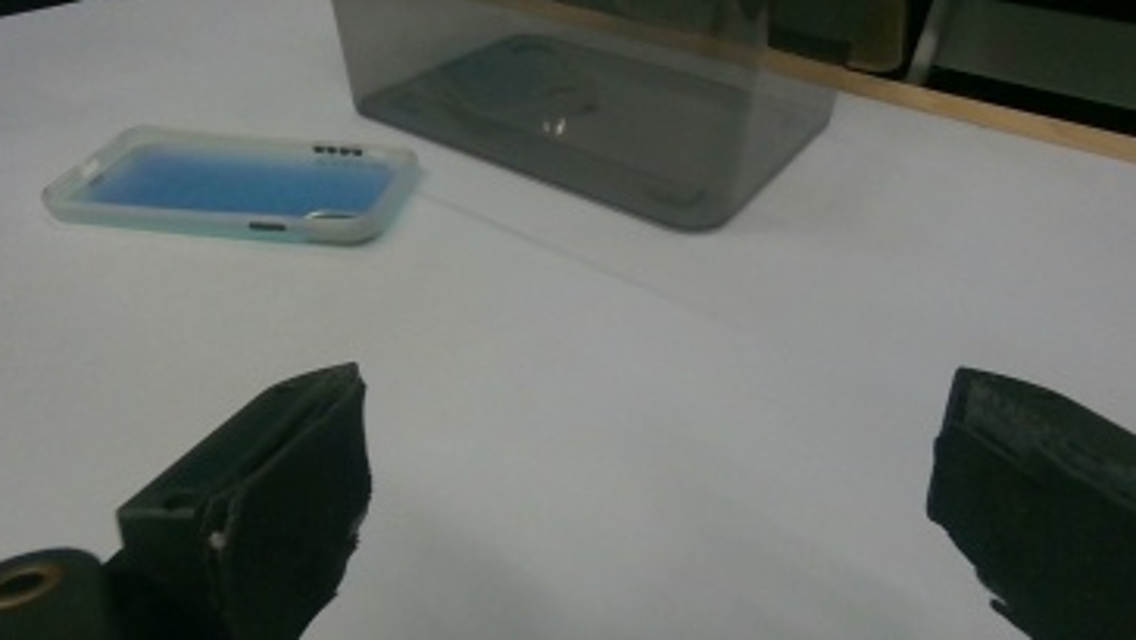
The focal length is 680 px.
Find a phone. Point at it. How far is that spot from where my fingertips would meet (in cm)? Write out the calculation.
Where the fingertips would meet: at (633, 404), depth: about 11.2 cm
Phone: at (173, 182), depth: about 30.9 cm
Ahead = object depth - fingertip depth = 30.9 - 11.2 = 19.7 cm
Right of the fingertips: about -19.5 cm
Down from the fingertips: about -9.0 cm
Straight-line distance = sqrt(ahead^2 + right^2 + down^2) = sqrt(19.7^2 + (-19.5)^2 + (-9.0)^2) = 29.1 cm
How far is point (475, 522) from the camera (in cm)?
18.4
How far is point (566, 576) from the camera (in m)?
0.17
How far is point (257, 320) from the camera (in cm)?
24.3
